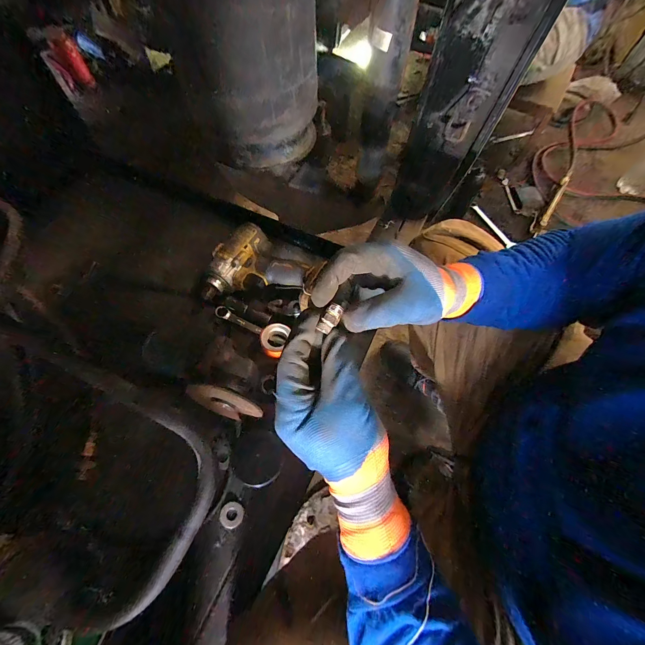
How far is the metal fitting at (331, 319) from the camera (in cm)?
25.9
